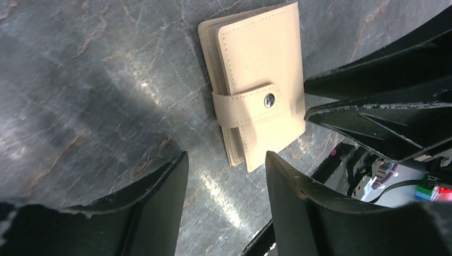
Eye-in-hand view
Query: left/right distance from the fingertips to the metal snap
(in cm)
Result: 2.9 cm to the right
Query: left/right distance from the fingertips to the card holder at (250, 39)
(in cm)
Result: 1.4 cm to the right
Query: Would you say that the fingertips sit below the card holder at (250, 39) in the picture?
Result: yes
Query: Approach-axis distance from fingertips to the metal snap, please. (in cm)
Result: about 3.2 cm
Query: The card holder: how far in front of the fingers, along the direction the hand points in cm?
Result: about 4.6 cm
